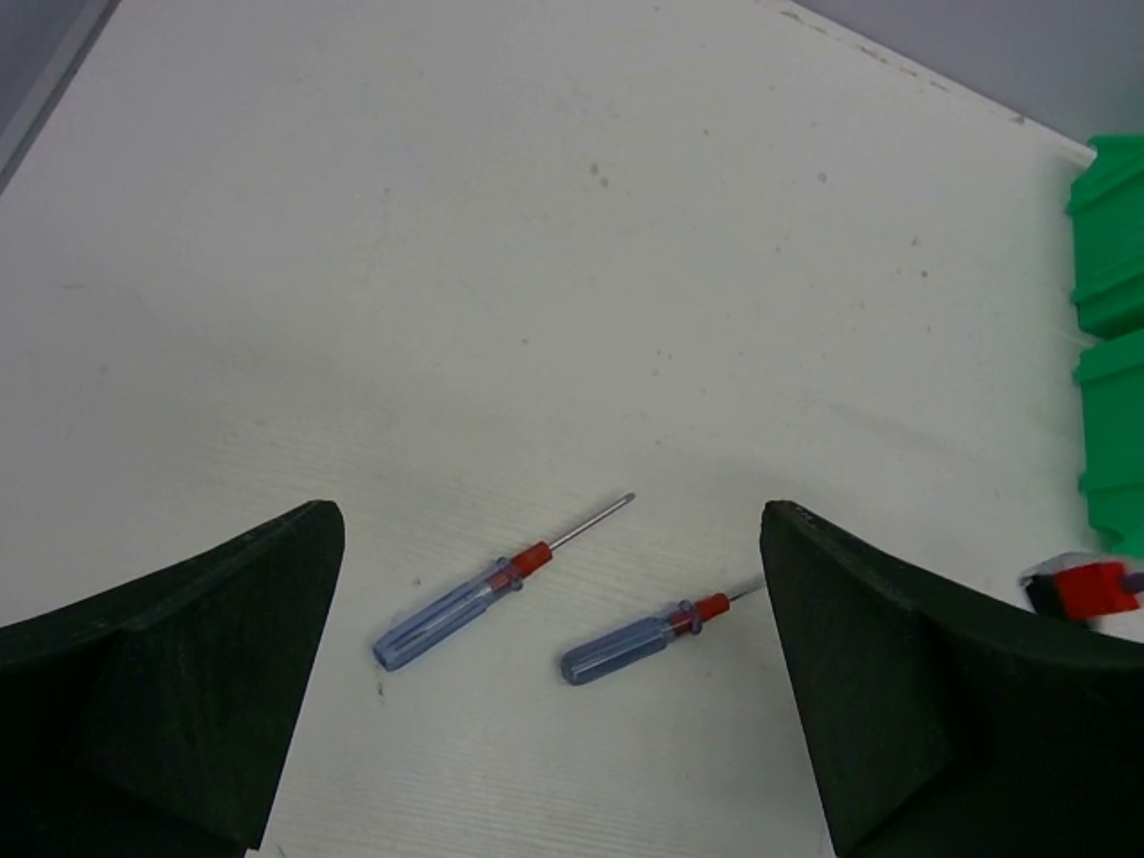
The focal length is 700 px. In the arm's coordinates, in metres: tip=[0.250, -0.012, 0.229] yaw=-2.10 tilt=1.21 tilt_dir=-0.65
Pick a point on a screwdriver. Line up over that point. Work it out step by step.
Screwdriver: pixel (467, 599)
Where the gripper would land: (439, 597)
Offset right in the image ≈ 0.014 m
Offset up in the image ≈ -0.001 m
Image right, in the arm's axes = (cos(yaw), sin(yaw)) = (cos(-2.10), sin(-2.10)) = (-0.505, -0.863)
Image up, in the arm's axes = (-sin(yaw), cos(yaw)) = (0.863, -0.505)
Move = offset right × image right + offset up × image up = 0.014 × (-0.505, -0.863) + (-0.001) × (0.863, -0.505) = (-0.008, -0.012) m
New position = tip + move = (0.250, -0.012) + (-0.008, -0.012) = (0.242, -0.024) m
Distance to move = √((-0.008)² + (-0.012)²) = 0.014 m
Lined up already (within 0.02 m)? 0.014 < 0.02, so yes
